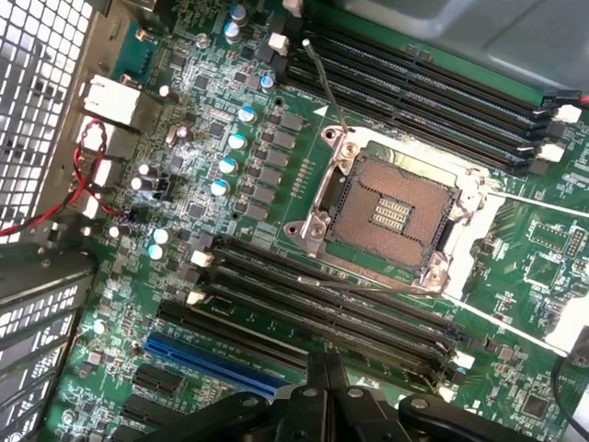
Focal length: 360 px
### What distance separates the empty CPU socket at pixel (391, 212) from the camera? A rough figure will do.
I'd say 0.20 metres.

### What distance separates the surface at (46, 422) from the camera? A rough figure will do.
I'd say 0.21 metres.

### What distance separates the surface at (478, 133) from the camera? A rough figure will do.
I'd say 0.19 metres.

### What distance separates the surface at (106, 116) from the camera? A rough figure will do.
I'd say 0.17 metres.

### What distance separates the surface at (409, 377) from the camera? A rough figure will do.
I'd say 0.19 metres.

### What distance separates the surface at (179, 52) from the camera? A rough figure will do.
I'd say 0.20 metres.

